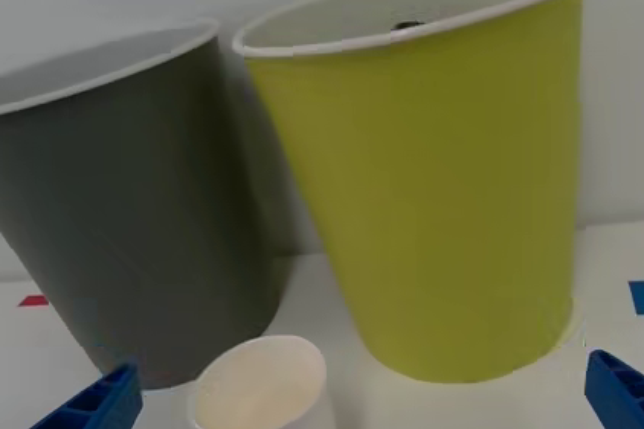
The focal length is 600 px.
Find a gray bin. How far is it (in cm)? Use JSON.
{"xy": [133, 194], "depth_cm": 37.0}
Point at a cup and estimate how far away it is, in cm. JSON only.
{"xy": [240, 394], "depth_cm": 32.0}
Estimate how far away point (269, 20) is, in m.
0.393
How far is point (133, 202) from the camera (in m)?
0.372
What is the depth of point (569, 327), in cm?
40.5
